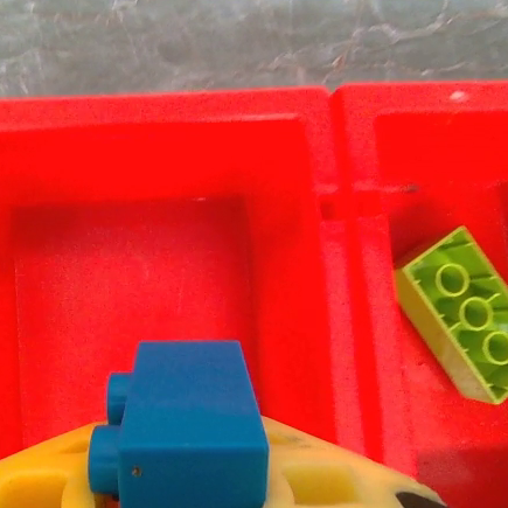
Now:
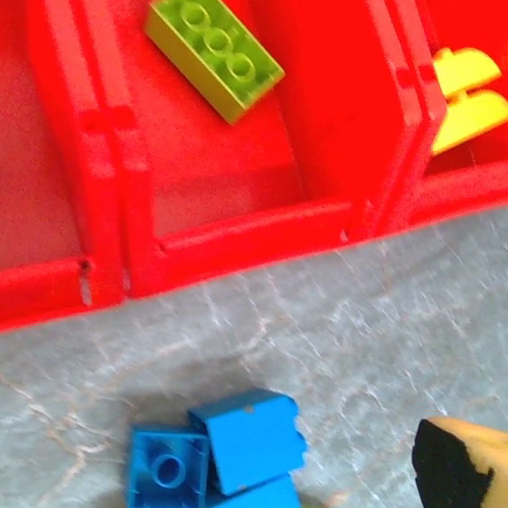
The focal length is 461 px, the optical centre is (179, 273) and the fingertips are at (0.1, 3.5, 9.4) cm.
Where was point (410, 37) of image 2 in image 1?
out of view
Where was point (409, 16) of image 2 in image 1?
out of view
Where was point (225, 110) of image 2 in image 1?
[463, 384]
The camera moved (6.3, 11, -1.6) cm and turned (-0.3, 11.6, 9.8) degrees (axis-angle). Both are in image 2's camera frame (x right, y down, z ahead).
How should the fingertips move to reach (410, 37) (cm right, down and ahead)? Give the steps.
Match in image 1: out of view, so can't triangulate
Estimated depth ≈ 17.7 cm
Right of the camera ≈ 9.0 cm
Down from the camera ≈ -9.2 cm
Offset = (right, down, depth) - fingertips = (9.0, -9.2, 17.7) - (0.1, 3.5, 9.4) = (8.9, -12.7, 8.3) cm
Would the fingertips close on that exact spot? no
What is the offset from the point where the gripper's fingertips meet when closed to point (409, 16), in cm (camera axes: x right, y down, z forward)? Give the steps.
Match in image 1: out of view, so can't triangulate
Estimated depth ≈ 17.9 cm
Right of the camera = (x - centre x) * depth / focal length = (409 - 179) * 17.9 / 461 = 8.9 cm
Down from the camera = (y - centre y) * depth / focal length = (16 - 273) * 17.9 / 461 = -10.0 cm
Offset = (right, down, depth) - fingertips = (8.9, -10.0, 17.9) - (0.1, 3.5, 9.4) = (8.8, -13.5, 8.5) cm
Would the fingertips close on that exact spot? no
